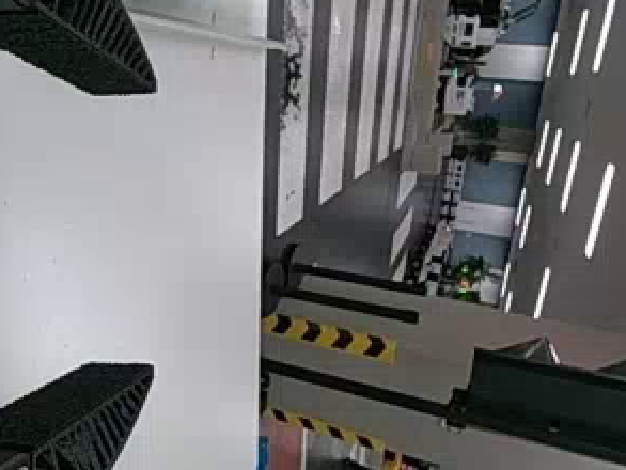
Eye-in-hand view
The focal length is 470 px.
Less than 0.8 meters between the lens and the spot at <216, 131>?
A) No
B) Yes
B)
What depth does the camera see the spot at <601, 142> at?
A) 20.78 meters
B) 37.66 meters
C) 11.47 meters
D) 6.33 meters
D)
Is it the spot at <174, 451> or the spot at <524, 45> that's farther from the camera?
A) the spot at <524, 45>
B) the spot at <174, 451>
A)
Which of these is closer to the viewer: the spot at <543, 54> or the spot at <379, 193>?
A) the spot at <543, 54>
B) the spot at <379, 193>
B)
